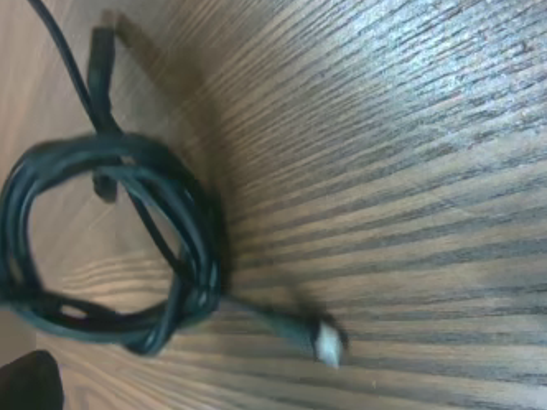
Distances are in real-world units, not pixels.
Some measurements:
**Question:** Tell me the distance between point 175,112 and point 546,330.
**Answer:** 146 mm

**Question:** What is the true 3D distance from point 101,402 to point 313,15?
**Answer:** 452 mm

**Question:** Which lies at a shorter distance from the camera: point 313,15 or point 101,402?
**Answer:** point 313,15

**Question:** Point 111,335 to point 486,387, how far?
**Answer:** 153 mm

